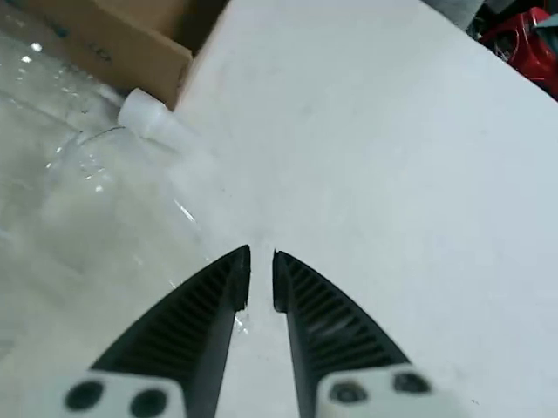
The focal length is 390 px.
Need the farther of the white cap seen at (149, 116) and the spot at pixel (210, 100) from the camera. spot at pixel (210, 100)
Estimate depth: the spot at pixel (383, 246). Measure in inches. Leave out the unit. 11.0
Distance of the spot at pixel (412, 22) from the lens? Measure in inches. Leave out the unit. 16.4
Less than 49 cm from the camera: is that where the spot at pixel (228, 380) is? Yes.
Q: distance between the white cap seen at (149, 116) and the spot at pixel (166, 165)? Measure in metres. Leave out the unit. 0.029
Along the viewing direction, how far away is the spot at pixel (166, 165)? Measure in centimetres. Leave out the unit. 23.0
